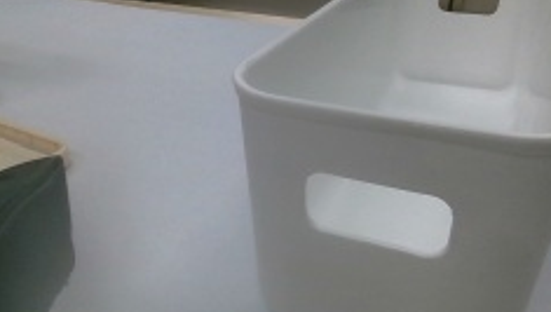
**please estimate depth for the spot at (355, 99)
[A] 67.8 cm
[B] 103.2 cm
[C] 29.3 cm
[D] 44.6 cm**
C

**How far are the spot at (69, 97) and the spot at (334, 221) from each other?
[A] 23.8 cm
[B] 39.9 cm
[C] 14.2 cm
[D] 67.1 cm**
A

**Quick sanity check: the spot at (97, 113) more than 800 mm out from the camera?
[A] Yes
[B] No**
B

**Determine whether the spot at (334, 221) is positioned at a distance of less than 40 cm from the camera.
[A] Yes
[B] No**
A

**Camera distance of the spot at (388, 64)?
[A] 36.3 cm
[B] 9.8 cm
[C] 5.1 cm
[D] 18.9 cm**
A

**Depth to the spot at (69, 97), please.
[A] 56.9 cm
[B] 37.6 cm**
B

